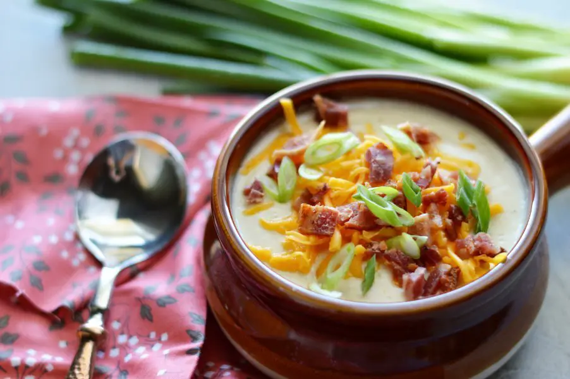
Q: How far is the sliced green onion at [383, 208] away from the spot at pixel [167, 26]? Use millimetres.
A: 198 millimeters
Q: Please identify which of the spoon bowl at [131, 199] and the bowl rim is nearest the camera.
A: The bowl rim
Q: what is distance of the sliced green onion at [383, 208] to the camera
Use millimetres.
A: 328 millimeters
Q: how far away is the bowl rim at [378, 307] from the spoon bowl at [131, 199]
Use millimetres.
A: 135 millimeters
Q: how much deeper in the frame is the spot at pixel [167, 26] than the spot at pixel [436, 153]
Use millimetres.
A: 117 millimeters
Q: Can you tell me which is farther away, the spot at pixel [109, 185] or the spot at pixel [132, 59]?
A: The spot at pixel [132, 59]
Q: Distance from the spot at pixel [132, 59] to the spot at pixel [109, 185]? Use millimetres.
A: 90 millimeters
